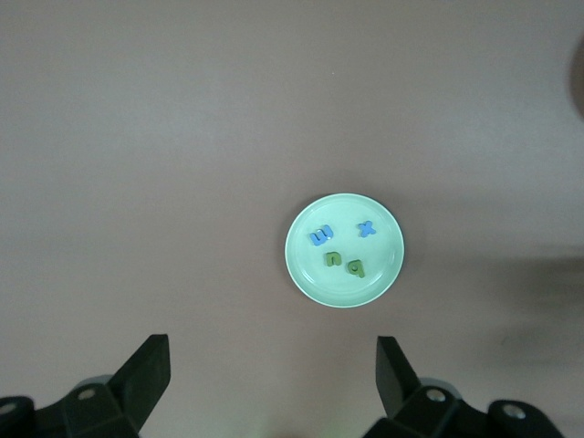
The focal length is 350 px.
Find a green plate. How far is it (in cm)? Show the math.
Pixel: (343, 251)
Opposite edges: (285, 250), (403, 250)
Apparent size = 403 − 285 = 118 px
True size ≈ 20.0 cm
Distance from the camera = focal length × true size / apparent size = 350 × 20.0 / 118 = 59.3 cm
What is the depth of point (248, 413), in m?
0.691
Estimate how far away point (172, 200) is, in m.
0.611
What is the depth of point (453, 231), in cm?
61.3
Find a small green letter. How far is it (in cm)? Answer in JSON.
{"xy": [356, 266], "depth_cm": 61.8}
